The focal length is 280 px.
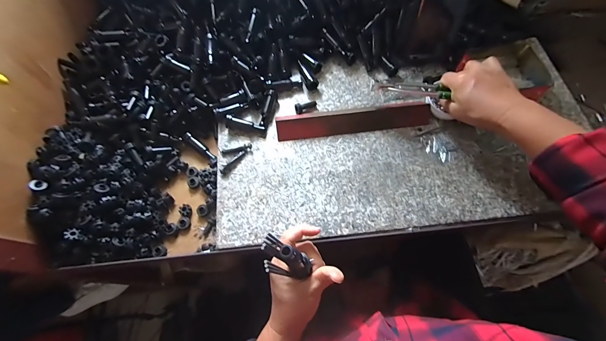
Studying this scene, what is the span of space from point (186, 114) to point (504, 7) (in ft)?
2.093

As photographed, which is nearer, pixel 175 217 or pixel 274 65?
pixel 175 217

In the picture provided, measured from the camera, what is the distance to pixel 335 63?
1.780 feet

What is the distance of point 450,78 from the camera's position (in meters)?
0.425

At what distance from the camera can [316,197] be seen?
433 mm

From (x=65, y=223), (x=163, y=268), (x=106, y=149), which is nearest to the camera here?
(x=65, y=223)

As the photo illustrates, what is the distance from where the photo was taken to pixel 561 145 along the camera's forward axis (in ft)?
1.044

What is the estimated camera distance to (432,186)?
0.439 meters

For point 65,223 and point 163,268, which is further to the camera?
point 163,268

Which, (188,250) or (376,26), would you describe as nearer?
(188,250)

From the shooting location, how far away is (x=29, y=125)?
40.6 centimetres

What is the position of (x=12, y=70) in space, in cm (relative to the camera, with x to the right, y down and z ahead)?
(-40.6, -13.9, 38.8)

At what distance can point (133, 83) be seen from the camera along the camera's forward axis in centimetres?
47.8

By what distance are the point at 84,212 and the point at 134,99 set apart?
0.196 meters

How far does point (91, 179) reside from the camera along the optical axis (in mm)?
416

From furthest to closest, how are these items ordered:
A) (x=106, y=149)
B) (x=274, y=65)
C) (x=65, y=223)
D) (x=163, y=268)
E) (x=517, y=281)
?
(x=517, y=281), (x=163, y=268), (x=274, y=65), (x=106, y=149), (x=65, y=223)

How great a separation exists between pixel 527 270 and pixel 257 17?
1.013 m

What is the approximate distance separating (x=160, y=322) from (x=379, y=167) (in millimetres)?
1094

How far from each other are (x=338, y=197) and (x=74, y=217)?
38.1 centimetres

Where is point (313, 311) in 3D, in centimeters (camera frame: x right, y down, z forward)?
(1.2, 16.6, 32.8)

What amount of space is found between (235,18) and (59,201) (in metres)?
0.426

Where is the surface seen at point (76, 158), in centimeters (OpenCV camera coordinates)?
(-33.6, -1.8, 41.3)

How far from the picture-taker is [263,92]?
1.619 ft
